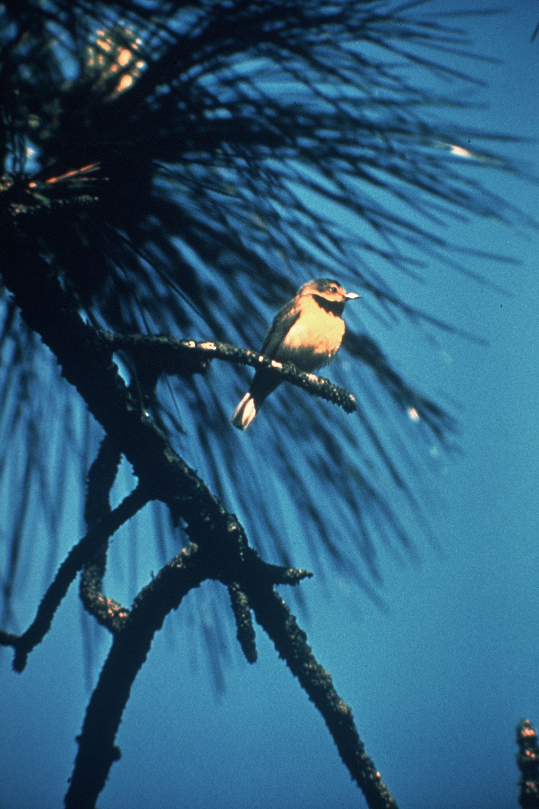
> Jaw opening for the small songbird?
Around 4.9 cm.
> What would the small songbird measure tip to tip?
Around 12.5 cm.
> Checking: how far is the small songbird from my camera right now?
Around 57.2 cm.
